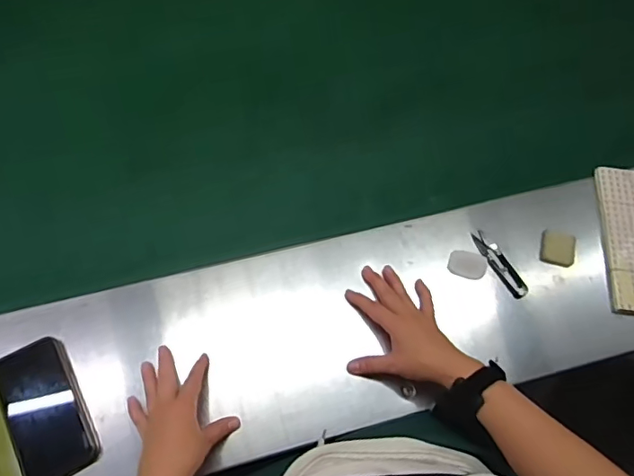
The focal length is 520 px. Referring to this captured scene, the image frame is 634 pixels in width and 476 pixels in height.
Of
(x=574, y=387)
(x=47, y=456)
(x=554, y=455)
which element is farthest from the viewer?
(x=574, y=387)

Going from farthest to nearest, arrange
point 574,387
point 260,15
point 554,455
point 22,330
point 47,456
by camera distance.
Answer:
point 574,387 → point 260,15 → point 22,330 → point 47,456 → point 554,455

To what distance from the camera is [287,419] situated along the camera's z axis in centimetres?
60.8

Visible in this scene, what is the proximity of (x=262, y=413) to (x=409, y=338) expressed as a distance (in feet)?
0.632

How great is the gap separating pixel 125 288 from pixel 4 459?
0.752 ft

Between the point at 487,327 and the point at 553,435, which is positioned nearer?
the point at 553,435

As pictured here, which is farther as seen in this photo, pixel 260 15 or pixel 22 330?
pixel 260 15

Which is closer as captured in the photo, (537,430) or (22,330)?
(537,430)

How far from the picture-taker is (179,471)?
0.491 meters

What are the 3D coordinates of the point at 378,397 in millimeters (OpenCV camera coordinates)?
(72, 187, 613)

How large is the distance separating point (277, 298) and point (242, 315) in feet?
0.157

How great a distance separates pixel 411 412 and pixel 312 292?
18.9 centimetres

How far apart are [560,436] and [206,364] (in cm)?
38.1

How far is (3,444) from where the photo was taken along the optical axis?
0.598m

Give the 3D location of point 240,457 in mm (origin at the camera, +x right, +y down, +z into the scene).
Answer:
(-87, 250, 594)

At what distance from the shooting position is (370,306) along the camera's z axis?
0.647 meters

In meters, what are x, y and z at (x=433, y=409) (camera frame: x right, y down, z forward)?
(0.135, 0.198, 0.604)

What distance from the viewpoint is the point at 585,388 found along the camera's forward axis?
142.3 cm

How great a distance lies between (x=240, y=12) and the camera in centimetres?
78.0

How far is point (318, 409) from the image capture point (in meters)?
0.612

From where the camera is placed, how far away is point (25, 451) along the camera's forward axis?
0.561m

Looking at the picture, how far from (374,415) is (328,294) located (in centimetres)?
15.9

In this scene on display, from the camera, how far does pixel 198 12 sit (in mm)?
783
